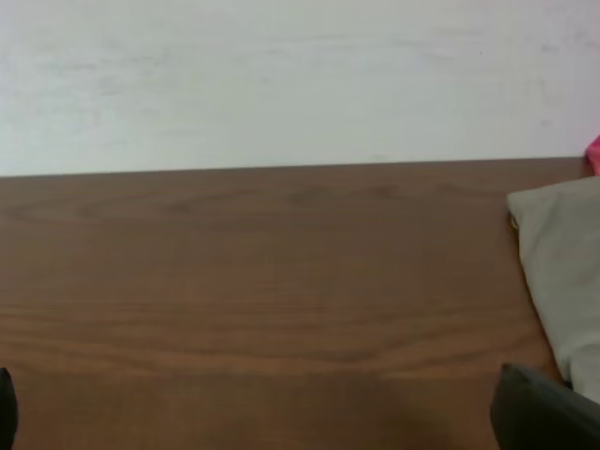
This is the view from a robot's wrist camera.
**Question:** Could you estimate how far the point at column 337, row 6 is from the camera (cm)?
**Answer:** Looks like 51.2cm.

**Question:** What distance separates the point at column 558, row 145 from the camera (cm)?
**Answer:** Maybe 59.4cm.

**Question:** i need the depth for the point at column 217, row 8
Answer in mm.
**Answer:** It's 510mm away.

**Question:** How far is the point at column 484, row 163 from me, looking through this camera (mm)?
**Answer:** It's roughly 602mm from the lens.

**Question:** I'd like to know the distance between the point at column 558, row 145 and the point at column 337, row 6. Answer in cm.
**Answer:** About 30.4cm.

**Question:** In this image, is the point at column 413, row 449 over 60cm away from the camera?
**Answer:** no

